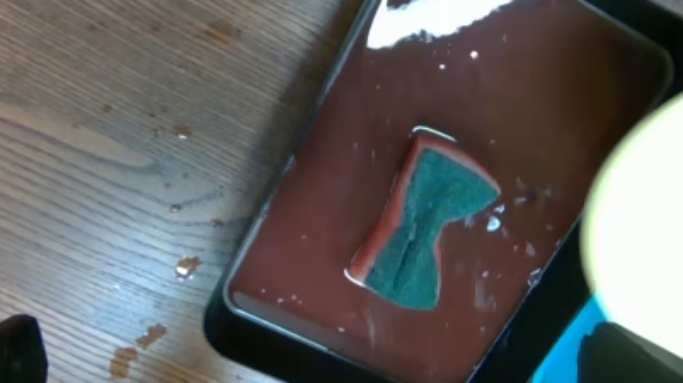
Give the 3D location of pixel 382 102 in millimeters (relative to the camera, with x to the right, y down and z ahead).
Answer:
(23, -50, 310)

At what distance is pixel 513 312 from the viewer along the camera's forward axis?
0.359 metres

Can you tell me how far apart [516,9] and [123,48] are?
0.707 feet

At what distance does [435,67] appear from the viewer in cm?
30.5

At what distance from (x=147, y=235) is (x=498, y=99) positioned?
22.0 cm

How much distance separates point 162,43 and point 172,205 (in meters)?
0.094

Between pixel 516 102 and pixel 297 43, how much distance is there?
12.8cm

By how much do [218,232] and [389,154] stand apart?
0.366 feet

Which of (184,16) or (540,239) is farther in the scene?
(540,239)

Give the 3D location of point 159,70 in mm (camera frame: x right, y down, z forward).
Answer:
(-101, -67, 299)

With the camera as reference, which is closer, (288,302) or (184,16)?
(184,16)

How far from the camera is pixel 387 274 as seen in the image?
325mm

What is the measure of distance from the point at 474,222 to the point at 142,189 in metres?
0.198

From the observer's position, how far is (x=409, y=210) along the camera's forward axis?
314 mm

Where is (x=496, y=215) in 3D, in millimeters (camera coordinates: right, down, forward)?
(92, 14, 337)

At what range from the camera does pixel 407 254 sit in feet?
1.046

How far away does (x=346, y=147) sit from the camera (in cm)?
31.7

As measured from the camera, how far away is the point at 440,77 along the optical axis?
1.008 ft

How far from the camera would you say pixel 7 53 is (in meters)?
0.290

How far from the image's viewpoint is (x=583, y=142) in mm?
325

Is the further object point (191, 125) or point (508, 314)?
point (508, 314)
